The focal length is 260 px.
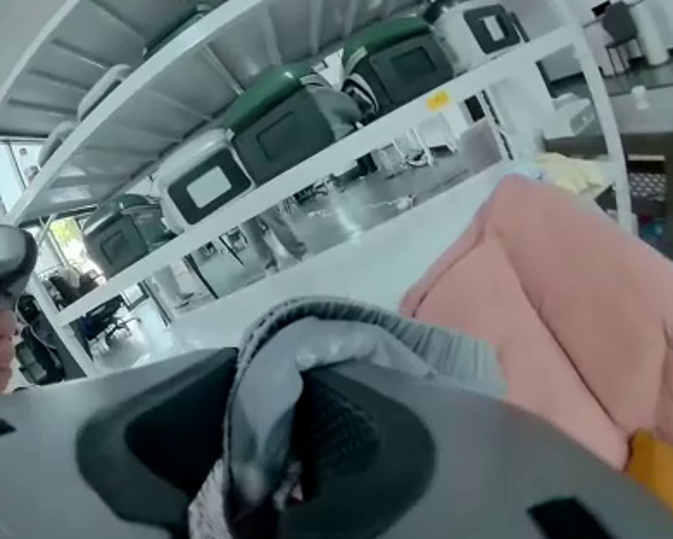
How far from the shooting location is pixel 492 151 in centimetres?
144.3

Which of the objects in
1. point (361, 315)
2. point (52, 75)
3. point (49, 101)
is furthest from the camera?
point (49, 101)

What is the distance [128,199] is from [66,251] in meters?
4.976

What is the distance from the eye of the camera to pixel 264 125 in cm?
54.9

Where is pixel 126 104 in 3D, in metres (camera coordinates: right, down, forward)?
(-0.494, -0.398, 0.414)

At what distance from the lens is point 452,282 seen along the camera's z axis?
0.295 meters

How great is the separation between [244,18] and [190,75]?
10.20 inches

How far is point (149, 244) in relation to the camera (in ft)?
2.186

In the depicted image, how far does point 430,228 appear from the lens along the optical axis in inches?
36.39

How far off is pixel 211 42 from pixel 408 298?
0.734 meters

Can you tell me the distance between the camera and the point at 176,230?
2.234 feet

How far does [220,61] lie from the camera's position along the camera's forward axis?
1.810ft

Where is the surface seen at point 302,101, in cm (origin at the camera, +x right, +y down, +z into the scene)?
(-6.0, -38.0, 51.5)

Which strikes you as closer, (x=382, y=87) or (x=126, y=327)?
(x=382, y=87)

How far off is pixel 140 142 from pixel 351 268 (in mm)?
933

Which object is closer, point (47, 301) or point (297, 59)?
point (47, 301)

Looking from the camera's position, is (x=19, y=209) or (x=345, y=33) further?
(x=345, y=33)

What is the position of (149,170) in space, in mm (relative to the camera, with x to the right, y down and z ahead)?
(-868, -457, 951)

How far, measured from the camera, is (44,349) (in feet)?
6.002

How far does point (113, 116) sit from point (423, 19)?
881mm

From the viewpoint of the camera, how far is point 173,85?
1.715 ft

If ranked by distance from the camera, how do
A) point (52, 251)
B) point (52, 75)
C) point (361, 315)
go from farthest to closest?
point (52, 251)
point (52, 75)
point (361, 315)

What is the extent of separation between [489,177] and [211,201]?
3.618ft
